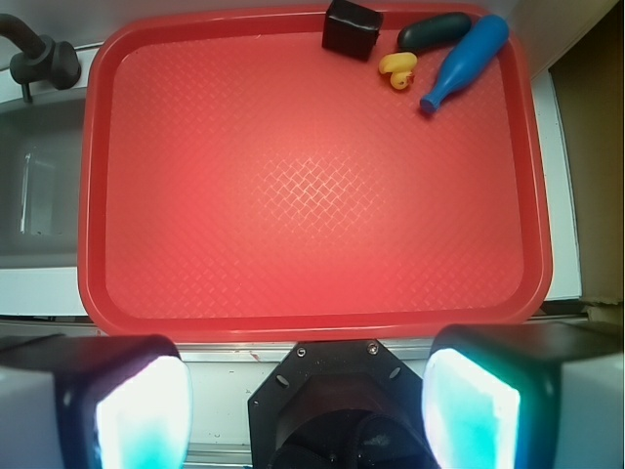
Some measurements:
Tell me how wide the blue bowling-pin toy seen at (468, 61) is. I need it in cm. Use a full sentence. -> Edge to edge, the blue bowling-pin toy seen at (468, 61) spans 3.4 centimeters.
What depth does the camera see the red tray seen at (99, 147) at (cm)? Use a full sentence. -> The distance between the lens and the red tray seen at (99, 147) is 29.8 centimeters.
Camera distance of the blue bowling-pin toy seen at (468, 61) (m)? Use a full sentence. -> Looking through the camera, the blue bowling-pin toy seen at (468, 61) is about 0.273 meters away.
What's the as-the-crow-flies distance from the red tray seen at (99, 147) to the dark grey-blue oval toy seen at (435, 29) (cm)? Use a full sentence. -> The red tray seen at (99, 147) and the dark grey-blue oval toy seen at (435, 29) are 33.5 centimeters apart.
